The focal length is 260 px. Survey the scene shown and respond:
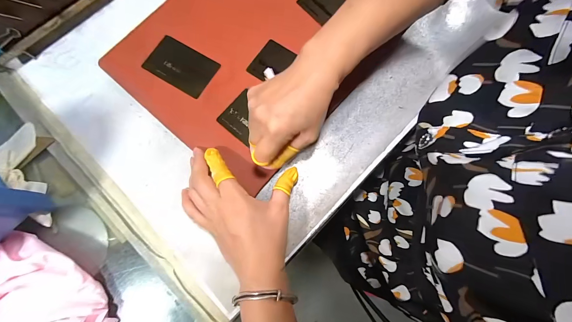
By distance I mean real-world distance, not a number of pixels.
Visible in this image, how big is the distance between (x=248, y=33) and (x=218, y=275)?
29.5cm

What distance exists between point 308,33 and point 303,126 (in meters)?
0.16

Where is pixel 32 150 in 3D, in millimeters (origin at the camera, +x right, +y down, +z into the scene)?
(-294, -12, 308)

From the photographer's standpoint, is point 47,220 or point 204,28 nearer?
point 47,220

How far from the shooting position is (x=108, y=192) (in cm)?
30.0

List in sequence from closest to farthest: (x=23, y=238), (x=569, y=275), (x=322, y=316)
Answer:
(x=569, y=275)
(x=23, y=238)
(x=322, y=316)

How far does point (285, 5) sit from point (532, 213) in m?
0.34

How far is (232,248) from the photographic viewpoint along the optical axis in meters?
0.24

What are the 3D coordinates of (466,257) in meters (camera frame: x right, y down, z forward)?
(0.103, 0.055, 0.151)

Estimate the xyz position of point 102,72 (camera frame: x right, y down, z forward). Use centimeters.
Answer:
(-22.9, -11.0, 33.1)

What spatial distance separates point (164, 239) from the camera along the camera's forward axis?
28.5cm

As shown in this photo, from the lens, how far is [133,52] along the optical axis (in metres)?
0.33

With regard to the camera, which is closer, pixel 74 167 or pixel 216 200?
pixel 216 200

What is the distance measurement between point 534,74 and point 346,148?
0.561 feet

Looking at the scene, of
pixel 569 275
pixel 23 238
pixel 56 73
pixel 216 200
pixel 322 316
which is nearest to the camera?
pixel 569 275

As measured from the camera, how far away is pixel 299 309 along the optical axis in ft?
3.34

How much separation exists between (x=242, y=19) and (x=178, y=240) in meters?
0.29

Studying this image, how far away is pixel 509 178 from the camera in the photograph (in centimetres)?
13.7

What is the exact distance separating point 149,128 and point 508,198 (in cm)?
33.7

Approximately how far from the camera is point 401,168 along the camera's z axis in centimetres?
33.3

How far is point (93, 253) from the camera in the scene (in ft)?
0.98

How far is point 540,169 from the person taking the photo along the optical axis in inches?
5.09

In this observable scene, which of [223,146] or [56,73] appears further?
[56,73]
